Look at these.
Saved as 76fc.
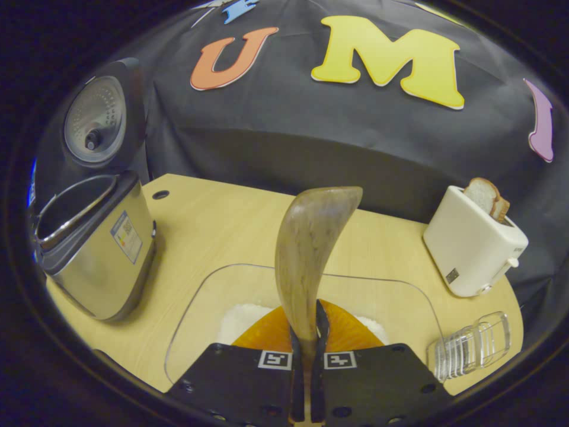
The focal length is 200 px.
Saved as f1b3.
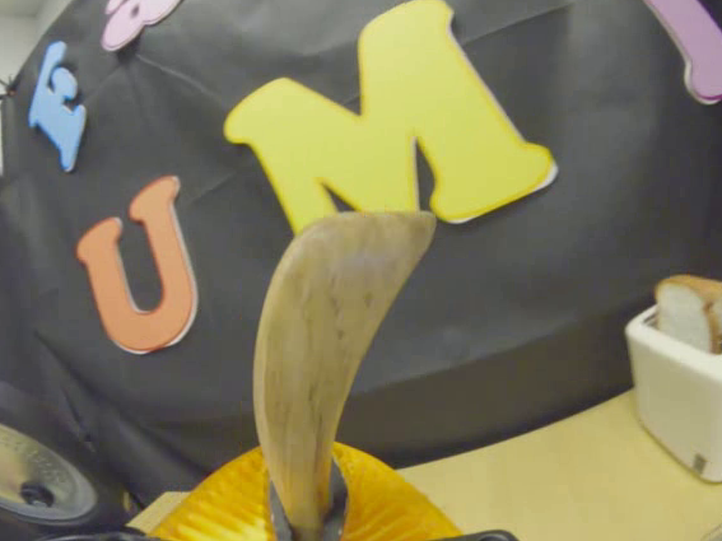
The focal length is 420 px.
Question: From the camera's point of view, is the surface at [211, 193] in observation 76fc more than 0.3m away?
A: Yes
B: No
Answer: A

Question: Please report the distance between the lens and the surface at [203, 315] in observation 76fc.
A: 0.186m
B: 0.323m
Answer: A

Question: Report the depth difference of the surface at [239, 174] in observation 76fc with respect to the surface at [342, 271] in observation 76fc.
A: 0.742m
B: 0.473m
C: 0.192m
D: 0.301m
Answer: D

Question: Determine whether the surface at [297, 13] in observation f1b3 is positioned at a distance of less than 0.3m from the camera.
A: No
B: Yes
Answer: A

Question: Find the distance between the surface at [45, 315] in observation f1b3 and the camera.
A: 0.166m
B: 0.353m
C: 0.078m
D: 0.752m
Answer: D

